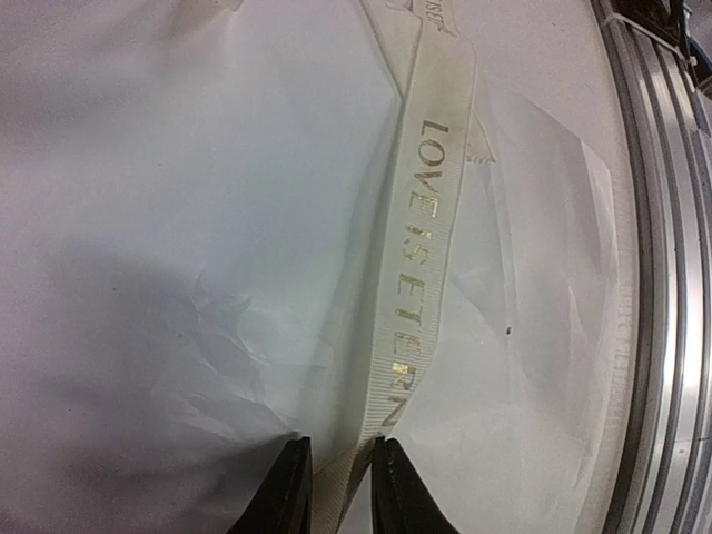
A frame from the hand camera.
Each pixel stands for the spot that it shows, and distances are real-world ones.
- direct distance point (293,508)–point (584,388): 106 mm
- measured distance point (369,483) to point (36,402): 96 mm
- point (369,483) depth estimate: 92 mm
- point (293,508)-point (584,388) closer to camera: point (293,508)
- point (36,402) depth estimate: 75 mm
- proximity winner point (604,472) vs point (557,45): point (604,472)
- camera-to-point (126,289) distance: 89 mm
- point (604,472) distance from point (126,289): 209 mm
